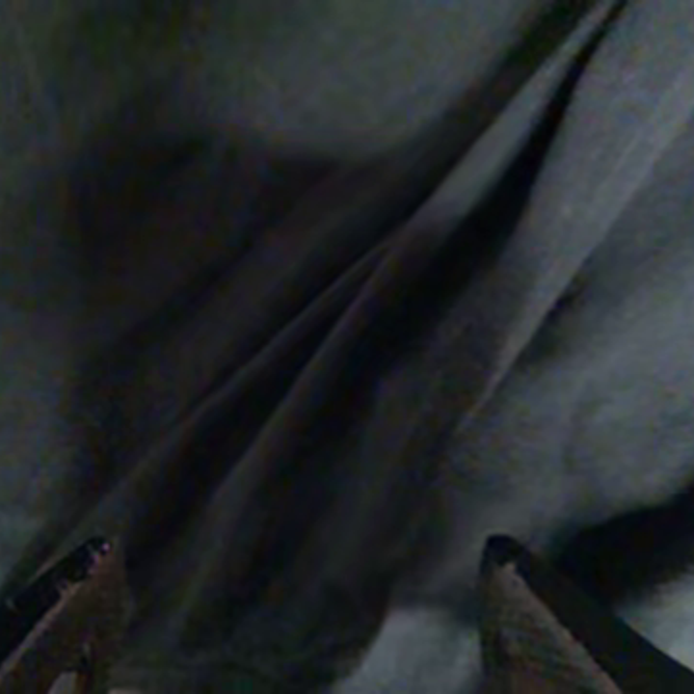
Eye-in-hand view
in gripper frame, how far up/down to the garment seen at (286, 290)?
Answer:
Up by 1.1 in.
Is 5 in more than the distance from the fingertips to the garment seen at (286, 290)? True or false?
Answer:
True.
